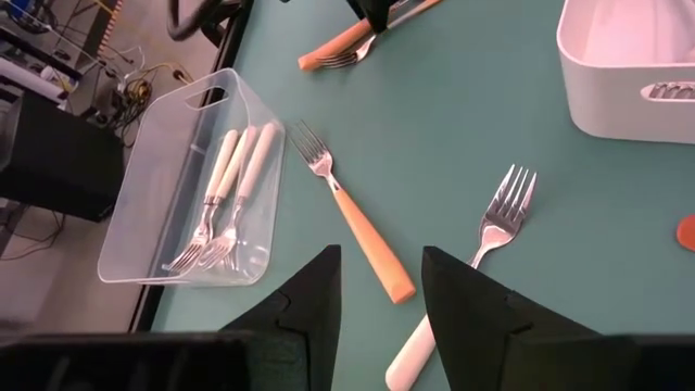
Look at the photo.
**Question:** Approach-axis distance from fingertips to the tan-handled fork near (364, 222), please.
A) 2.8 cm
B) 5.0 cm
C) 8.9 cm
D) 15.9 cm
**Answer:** D

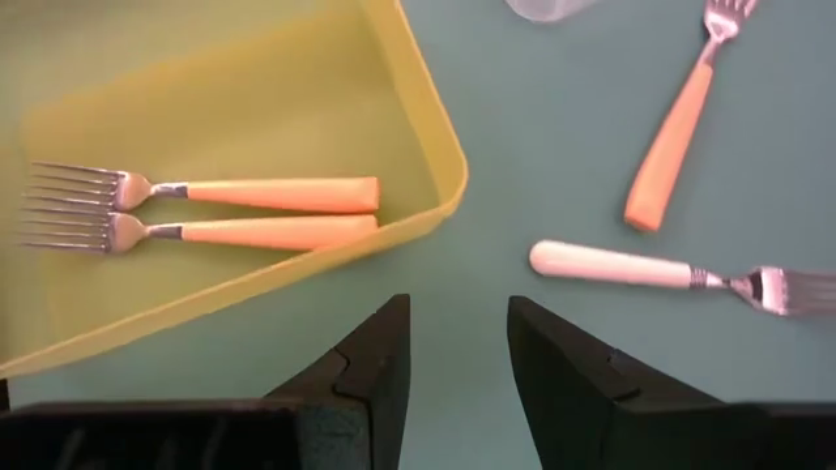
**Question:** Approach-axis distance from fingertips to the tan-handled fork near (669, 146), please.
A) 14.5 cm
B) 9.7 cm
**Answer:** A

